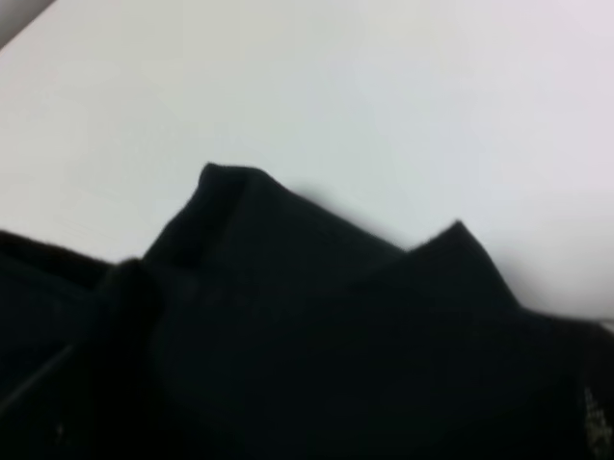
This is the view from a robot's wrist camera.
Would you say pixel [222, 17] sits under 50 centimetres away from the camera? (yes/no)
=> Yes
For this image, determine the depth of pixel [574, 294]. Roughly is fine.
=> That's 0.20 metres.
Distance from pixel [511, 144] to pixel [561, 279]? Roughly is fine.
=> Around 0.06 metres.
